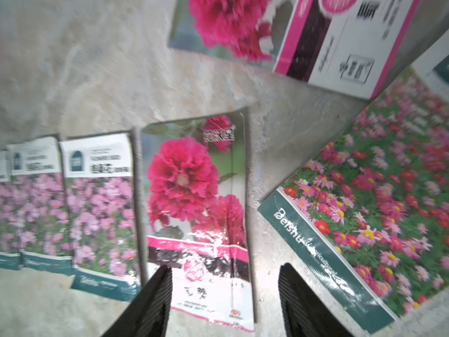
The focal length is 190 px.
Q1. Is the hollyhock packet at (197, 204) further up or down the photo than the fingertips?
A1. up

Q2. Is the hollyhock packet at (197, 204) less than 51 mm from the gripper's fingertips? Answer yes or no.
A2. no

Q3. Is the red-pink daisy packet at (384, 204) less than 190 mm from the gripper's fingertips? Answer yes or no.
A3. yes

